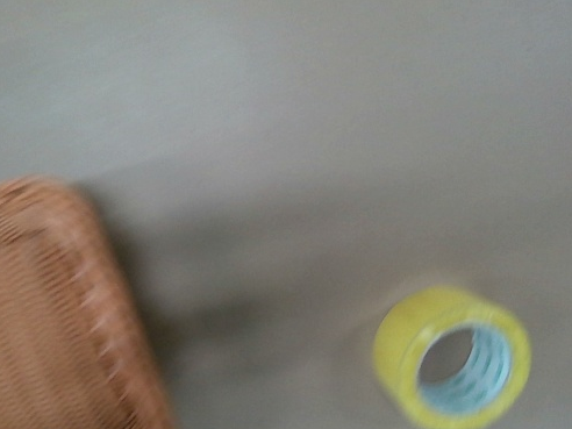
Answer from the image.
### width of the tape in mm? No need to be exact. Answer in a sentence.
It measures about 123 millimetres.

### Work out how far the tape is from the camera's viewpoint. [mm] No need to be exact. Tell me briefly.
About 370 millimetres from the camera.

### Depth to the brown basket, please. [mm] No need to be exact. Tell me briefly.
Roughly 336 millimetres.

